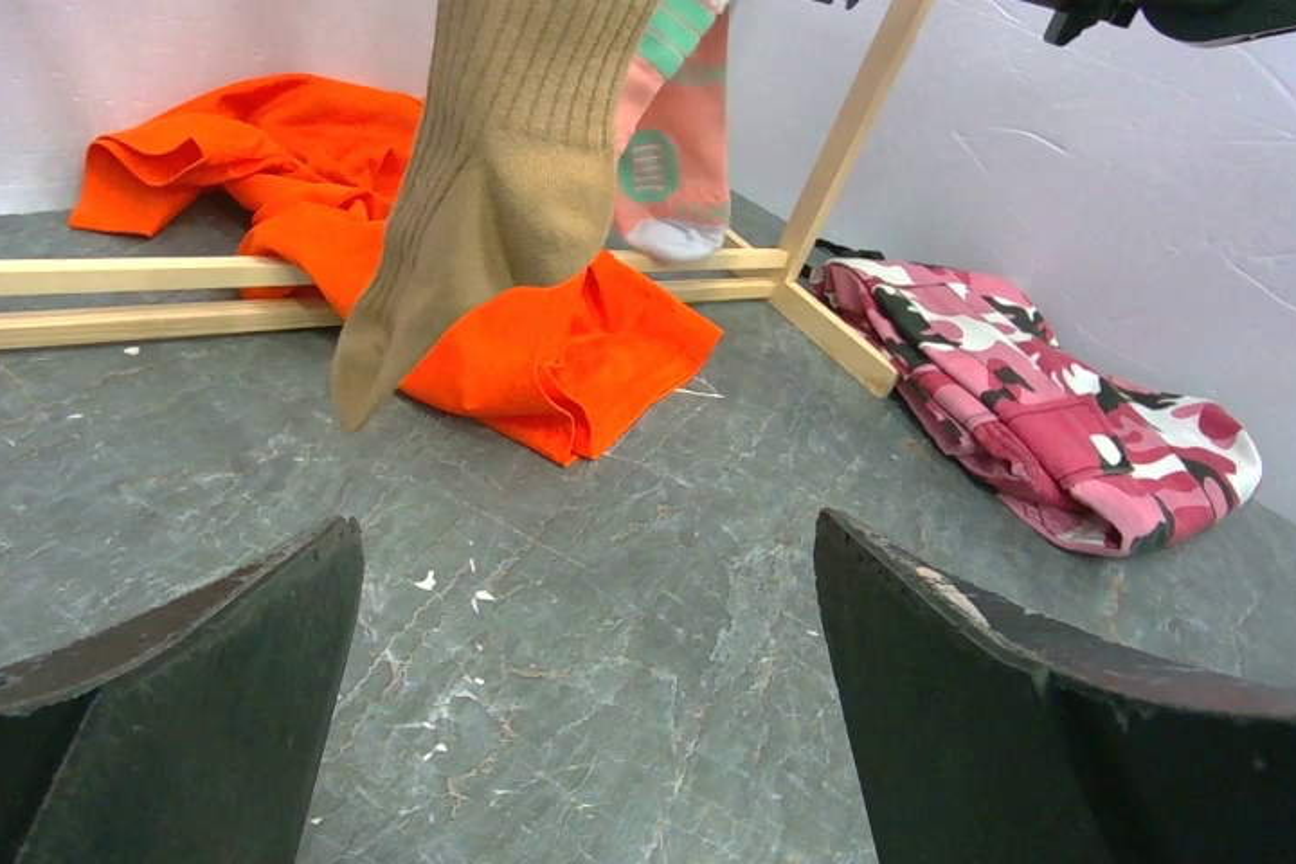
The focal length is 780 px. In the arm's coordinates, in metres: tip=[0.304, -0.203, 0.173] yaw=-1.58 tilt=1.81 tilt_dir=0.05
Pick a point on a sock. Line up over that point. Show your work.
Sock: at (503, 207)
Going straight down, the gripper lands: below the image
Offset right in the image ≈ -0.030 m
Offset up in the image ≈ 0.140 m
Image right, in the arm's axes = (cos(yaw), sin(yaw)) = (cos(-1.58), sin(-1.58)) = (-0.009, -1.000)
Image up, in the arm's axes = (-sin(yaw), cos(yaw)) = (1.000, -0.009)
Move = offset right × image right + offset up × image up = -0.030 × (-0.009, -1.000) + 0.140 × (1.000, -0.009) = (0.140, 0.029) m
Target = tip + move = (0.304, -0.203) + (0.140, 0.029) = (0.444, -0.174) m
Length of the move = √(0.140² + 0.029²) = 0.143 m
Lined up before the move (within 0.02 m)? 0.143 ≥ 0.02, so no
